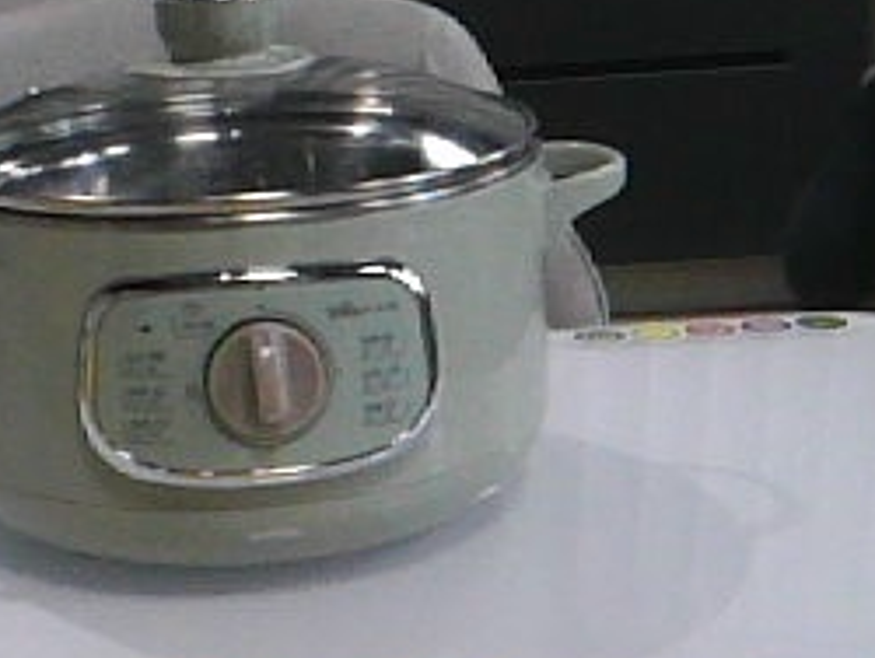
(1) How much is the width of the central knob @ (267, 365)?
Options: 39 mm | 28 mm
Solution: 39 mm
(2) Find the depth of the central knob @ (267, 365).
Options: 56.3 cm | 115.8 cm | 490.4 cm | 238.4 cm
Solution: 56.3 cm
